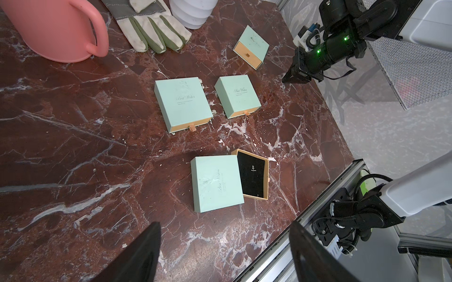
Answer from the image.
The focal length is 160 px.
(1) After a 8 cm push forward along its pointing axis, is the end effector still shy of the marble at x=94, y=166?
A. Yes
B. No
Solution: A
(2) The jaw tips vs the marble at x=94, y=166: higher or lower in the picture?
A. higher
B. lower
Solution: B
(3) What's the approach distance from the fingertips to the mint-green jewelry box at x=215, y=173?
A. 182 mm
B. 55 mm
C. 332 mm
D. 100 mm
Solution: A
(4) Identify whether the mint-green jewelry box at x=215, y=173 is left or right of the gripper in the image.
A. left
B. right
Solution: A
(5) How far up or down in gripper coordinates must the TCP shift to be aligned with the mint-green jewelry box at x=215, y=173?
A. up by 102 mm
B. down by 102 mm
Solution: B
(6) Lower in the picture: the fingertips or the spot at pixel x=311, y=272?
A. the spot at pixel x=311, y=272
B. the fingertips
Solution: A
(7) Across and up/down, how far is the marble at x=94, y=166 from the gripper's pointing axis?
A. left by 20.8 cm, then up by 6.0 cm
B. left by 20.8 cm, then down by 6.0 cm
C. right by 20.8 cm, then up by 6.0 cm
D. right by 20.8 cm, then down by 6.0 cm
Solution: B
